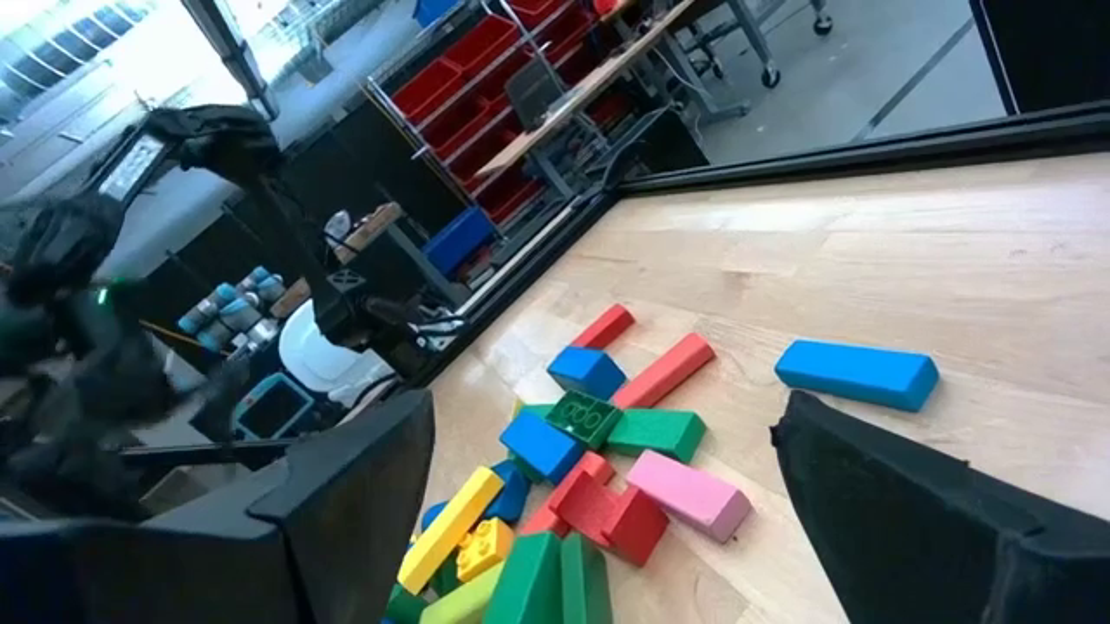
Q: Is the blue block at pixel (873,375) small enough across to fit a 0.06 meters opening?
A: Yes
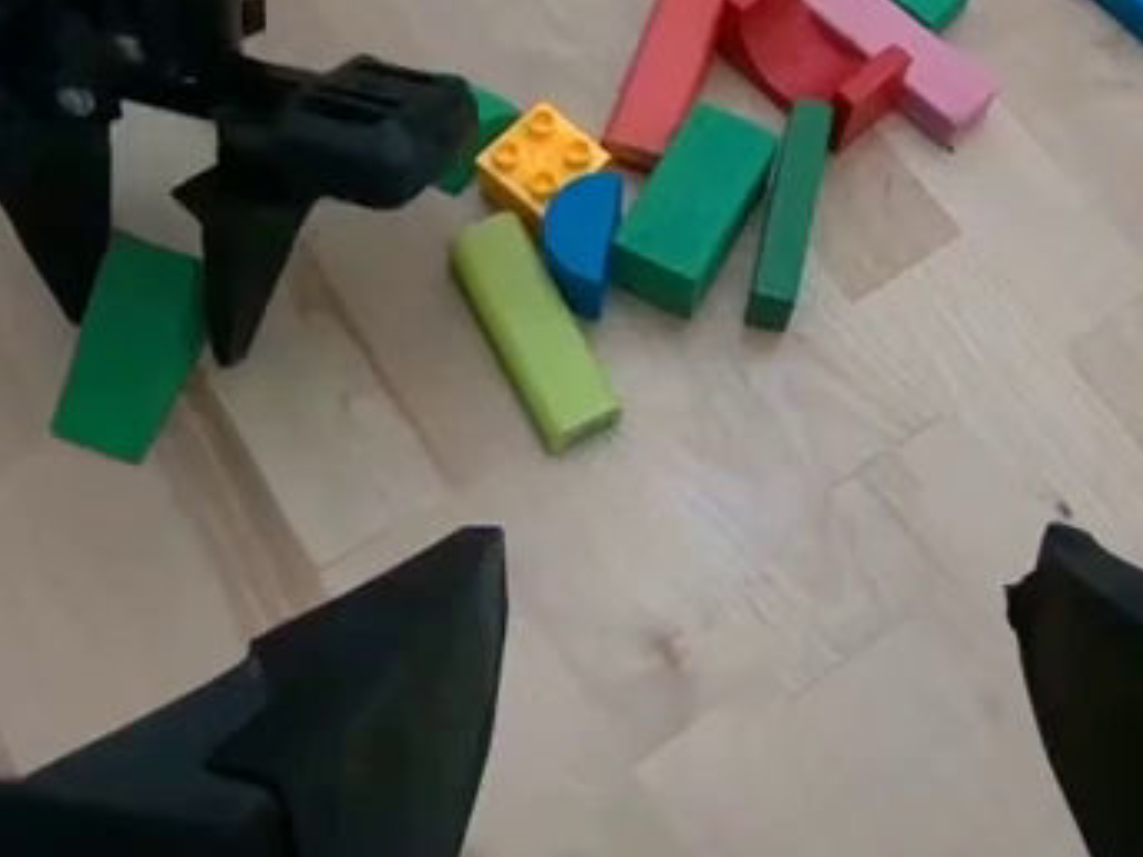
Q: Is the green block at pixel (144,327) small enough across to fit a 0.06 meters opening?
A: Yes
